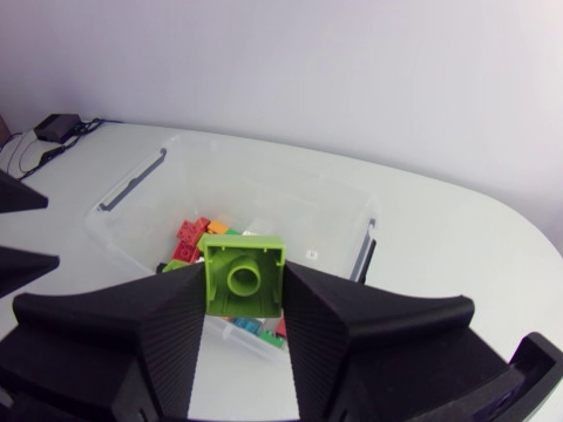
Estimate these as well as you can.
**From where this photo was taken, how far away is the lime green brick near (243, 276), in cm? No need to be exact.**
around 10 cm

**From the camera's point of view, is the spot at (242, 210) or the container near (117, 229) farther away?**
the spot at (242, 210)

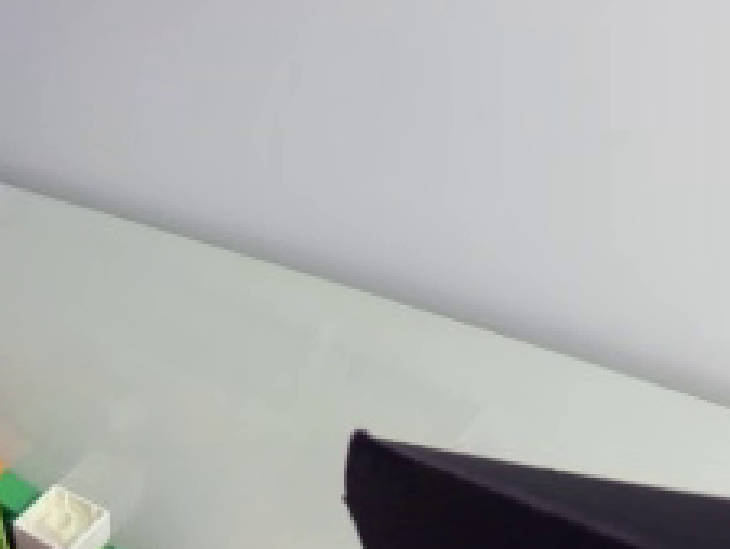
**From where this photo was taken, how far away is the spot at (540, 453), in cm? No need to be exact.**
around 47 cm

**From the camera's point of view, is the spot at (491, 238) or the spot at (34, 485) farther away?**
the spot at (491, 238)

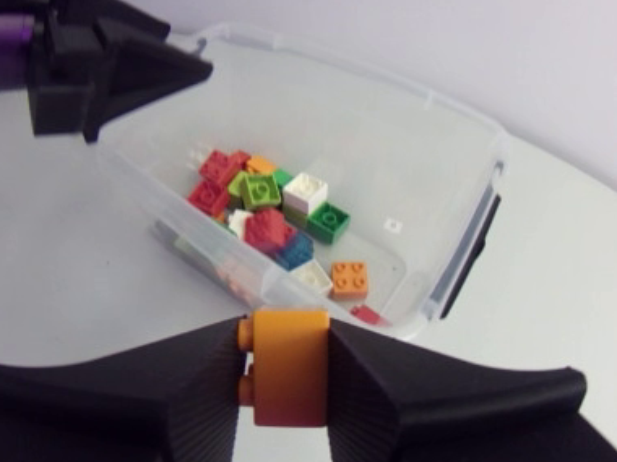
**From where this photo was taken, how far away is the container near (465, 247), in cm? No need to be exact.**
around 18 cm

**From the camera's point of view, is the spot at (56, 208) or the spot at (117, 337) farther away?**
the spot at (56, 208)

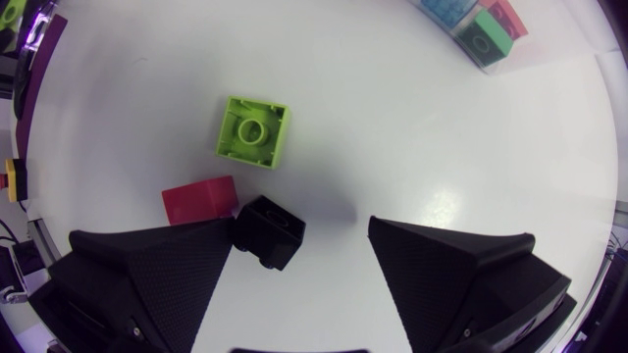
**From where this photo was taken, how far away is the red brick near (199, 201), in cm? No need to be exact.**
around 10 cm

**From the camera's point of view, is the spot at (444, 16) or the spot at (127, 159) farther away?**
the spot at (127, 159)

